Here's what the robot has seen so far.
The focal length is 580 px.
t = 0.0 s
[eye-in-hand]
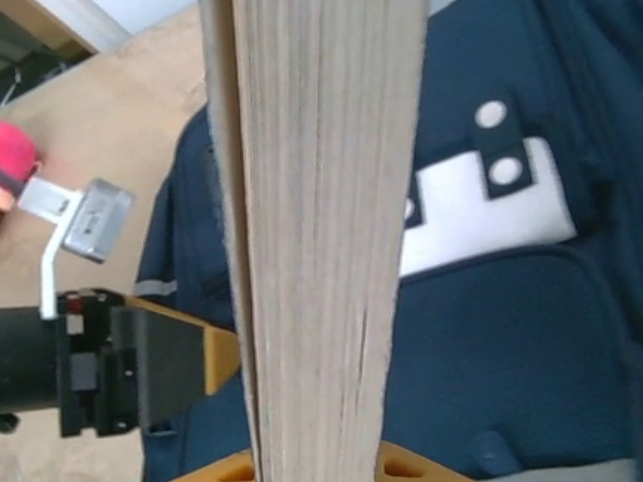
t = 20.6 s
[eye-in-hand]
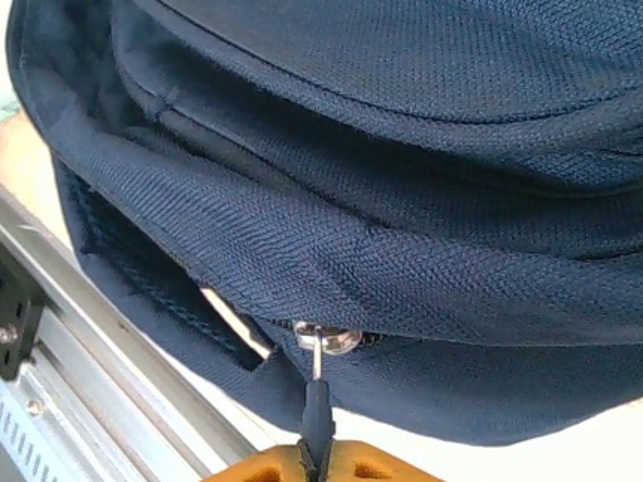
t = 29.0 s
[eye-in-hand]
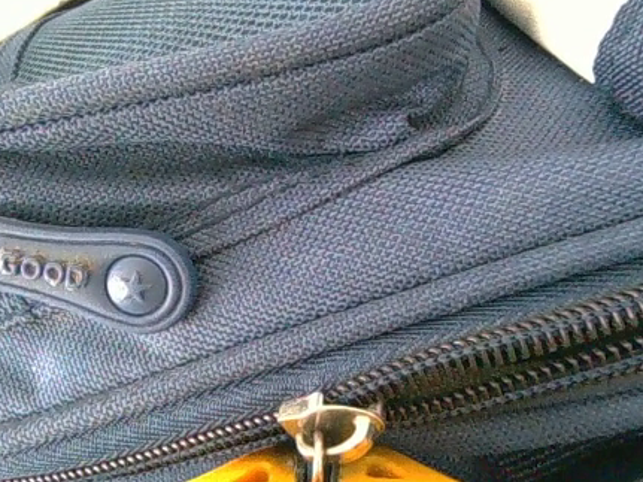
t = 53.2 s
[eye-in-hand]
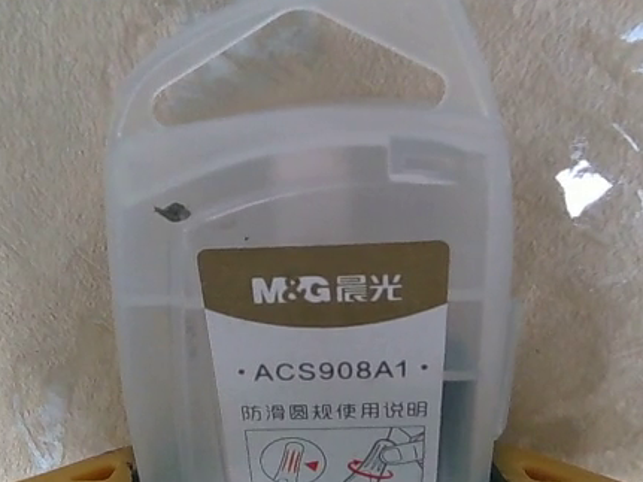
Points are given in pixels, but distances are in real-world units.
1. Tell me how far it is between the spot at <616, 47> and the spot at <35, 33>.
Somewhere around 62 millimetres.
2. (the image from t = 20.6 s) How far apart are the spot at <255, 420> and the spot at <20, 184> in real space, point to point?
Approximately 249 millimetres.
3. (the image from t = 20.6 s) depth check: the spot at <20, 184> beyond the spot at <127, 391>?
Yes.
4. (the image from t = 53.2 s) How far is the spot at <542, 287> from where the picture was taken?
Roughly 75 millimetres.
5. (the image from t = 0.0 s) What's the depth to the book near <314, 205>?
About 49 millimetres.
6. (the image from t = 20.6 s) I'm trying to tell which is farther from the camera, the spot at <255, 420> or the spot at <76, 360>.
Probably the spot at <76, 360>.
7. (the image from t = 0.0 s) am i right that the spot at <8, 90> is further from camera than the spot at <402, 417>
Yes.
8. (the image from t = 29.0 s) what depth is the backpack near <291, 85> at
Looks like 74 millimetres.
